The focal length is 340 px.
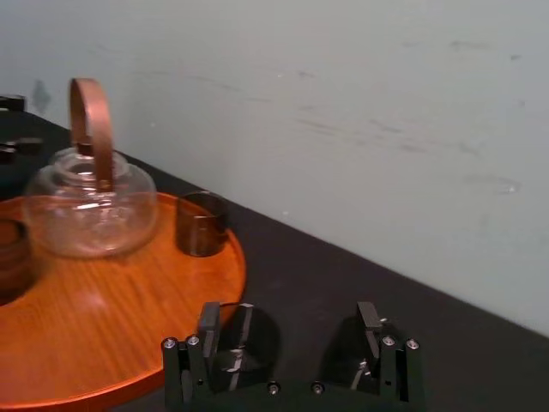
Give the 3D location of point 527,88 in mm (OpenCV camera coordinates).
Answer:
(260, -127, 347)

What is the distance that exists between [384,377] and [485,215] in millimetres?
339

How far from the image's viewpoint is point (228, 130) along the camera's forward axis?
0.540 metres

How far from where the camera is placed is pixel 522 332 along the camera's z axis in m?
0.398

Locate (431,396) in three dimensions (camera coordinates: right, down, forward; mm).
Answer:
(140, 168, 302)

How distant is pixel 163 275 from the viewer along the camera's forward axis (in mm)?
379

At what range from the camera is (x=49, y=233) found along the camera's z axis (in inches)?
13.86

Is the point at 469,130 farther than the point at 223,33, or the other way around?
the point at 223,33

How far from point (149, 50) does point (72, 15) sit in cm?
20.1

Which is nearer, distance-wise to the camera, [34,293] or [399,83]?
[34,293]

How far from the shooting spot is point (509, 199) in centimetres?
38.7

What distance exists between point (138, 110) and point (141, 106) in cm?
1.0

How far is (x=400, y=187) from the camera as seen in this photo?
1.449ft

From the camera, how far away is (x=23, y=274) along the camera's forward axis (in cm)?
31.1

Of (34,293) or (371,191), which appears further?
(371,191)

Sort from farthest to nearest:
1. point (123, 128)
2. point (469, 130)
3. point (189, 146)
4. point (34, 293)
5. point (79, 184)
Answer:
point (123, 128)
point (189, 146)
point (469, 130)
point (79, 184)
point (34, 293)

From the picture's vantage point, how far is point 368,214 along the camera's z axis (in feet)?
1.555

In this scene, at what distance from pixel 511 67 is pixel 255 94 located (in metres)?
0.315

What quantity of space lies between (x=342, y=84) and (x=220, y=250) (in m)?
0.263

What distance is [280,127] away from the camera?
496mm

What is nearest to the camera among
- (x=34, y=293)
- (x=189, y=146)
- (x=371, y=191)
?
(x=34, y=293)

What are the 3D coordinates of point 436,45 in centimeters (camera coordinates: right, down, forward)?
(17.8, -18.5, 37.2)

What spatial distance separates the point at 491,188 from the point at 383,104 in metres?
0.161
